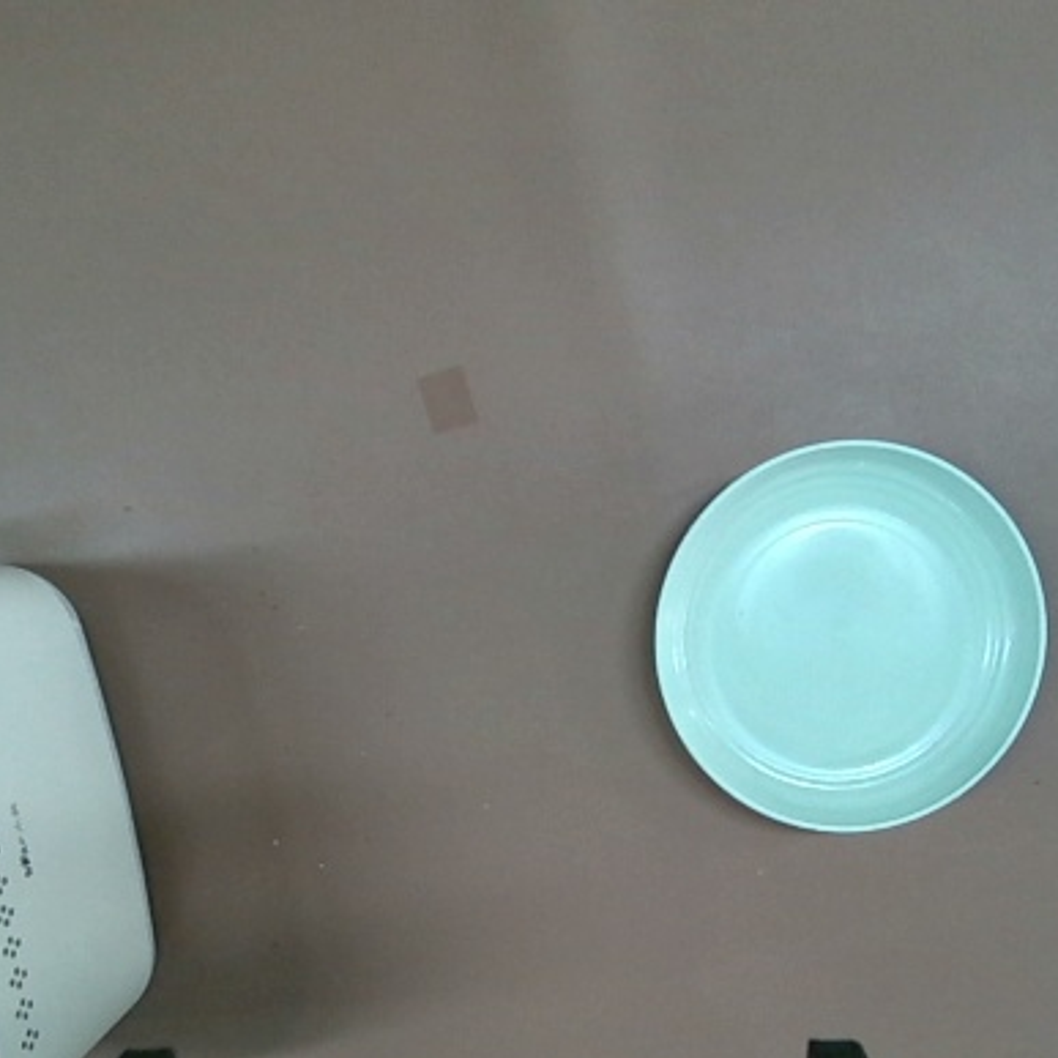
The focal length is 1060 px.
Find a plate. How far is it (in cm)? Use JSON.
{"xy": [851, 600], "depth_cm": 54.8}
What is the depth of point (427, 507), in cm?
55.1
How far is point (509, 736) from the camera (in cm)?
56.3
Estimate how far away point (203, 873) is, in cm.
57.0
